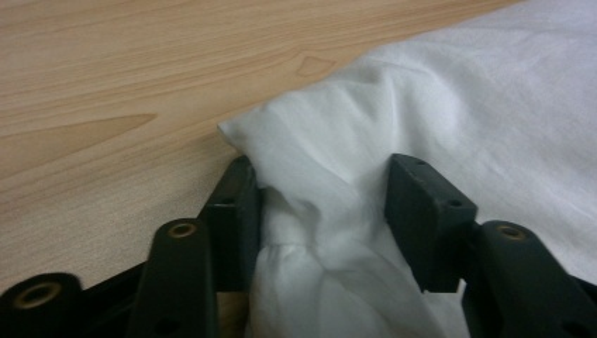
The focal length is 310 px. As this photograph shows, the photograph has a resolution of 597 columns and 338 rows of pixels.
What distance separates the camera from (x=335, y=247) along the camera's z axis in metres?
0.092

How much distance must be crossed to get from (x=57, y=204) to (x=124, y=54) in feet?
0.226

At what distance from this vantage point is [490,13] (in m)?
0.192

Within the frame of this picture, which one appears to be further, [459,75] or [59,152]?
[459,75]

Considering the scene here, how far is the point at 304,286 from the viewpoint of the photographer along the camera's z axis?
8.4cm

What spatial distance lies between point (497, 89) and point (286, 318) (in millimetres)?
154

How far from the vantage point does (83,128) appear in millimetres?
112

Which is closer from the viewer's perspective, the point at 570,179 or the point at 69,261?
the point at 69,261

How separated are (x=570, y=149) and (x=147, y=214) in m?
0.180

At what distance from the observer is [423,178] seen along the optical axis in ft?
0.284

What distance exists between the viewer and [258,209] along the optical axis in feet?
0.305

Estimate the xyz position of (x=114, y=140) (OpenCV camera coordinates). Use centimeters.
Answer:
(-6.8, -1.1, 11.2)

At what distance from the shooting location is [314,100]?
12.1 cm

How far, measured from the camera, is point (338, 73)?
136 mm

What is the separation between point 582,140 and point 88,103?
216 millimetres

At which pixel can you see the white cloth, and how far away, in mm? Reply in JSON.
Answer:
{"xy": [494, 106], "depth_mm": 149}

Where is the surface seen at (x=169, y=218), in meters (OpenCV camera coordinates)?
(-0.043, 0.017, 0.102)

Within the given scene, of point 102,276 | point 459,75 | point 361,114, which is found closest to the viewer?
point 102,276
